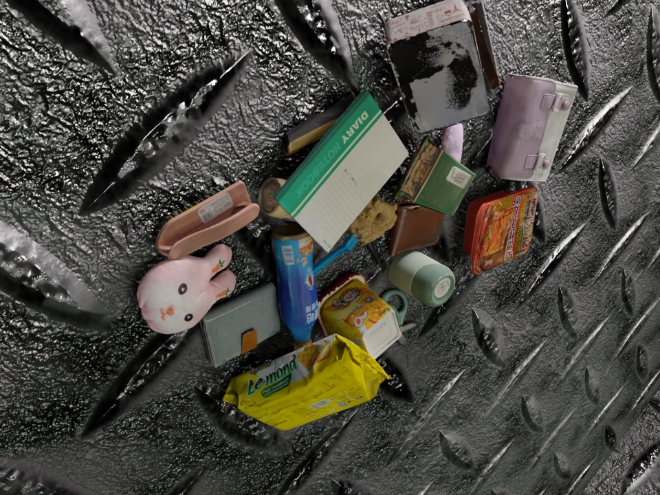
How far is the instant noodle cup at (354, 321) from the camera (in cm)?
111.3
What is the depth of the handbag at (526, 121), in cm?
123.2
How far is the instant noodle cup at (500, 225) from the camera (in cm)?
130.6
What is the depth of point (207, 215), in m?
0.833
